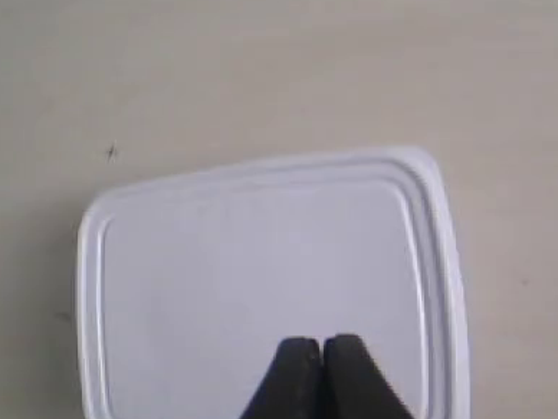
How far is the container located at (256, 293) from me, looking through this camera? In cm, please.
approx. 32.7 cm
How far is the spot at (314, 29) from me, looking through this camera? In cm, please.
approx. 40.0 cm
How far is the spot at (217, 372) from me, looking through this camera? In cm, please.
approx. 32.4 cm
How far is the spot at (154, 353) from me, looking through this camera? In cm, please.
approx. 33.8 cm
